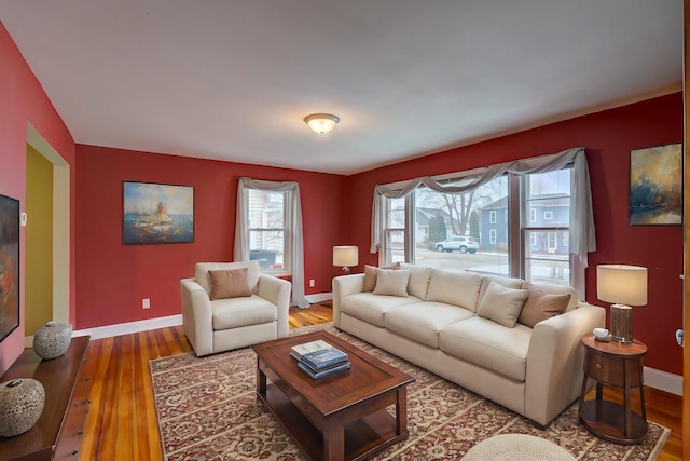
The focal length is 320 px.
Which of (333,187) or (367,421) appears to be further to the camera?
(333,187)

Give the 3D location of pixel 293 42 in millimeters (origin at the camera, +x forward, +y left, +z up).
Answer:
(1876, 297, 1089)

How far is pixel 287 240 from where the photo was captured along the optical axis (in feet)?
18.3

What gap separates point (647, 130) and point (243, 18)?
320 centimetres

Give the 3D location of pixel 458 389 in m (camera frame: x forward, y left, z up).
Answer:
(2.69, -0.95, -1.32)

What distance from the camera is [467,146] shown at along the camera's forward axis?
4.09 m

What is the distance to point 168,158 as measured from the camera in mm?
4492

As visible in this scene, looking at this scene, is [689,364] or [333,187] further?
[333,187]

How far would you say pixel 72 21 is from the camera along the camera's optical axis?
1.66 metres

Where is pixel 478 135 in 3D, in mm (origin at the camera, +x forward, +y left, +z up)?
(3715, -1530, 1090)

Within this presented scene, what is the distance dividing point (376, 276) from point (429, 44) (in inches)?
112

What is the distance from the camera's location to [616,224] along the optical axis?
287 centimetres

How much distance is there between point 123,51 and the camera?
76.6 inches

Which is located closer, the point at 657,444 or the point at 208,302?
the point at 657,444

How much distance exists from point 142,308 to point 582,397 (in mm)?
4814

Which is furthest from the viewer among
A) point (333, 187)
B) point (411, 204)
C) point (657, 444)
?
point (333, 187)

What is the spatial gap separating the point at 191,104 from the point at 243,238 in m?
2.53

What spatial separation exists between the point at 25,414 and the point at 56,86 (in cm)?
228

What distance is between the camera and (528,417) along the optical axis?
2221 millimetres

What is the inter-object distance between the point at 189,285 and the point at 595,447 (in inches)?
143

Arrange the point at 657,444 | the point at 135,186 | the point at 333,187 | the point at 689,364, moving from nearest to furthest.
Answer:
the point at 689,364
the point at 657,444
the point at 135,186
the point at 333,187

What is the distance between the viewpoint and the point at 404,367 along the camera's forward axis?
3107mm

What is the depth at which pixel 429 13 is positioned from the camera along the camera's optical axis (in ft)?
5.34
